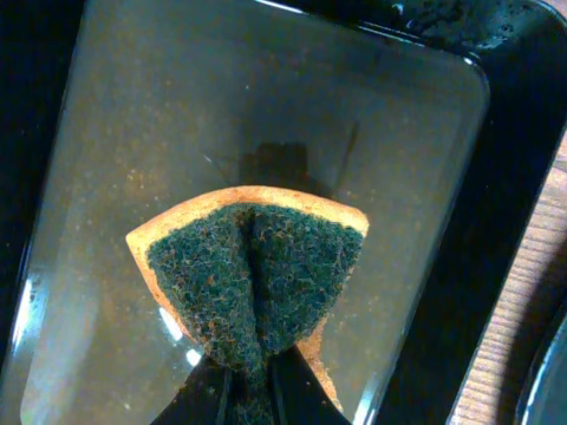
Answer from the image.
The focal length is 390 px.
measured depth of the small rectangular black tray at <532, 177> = 13.4 cm
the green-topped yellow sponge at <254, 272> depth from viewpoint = 8.2 cm
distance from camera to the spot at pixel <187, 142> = 16.2 cm
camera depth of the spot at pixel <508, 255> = 13.4 cm
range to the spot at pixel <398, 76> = 16.2 cm
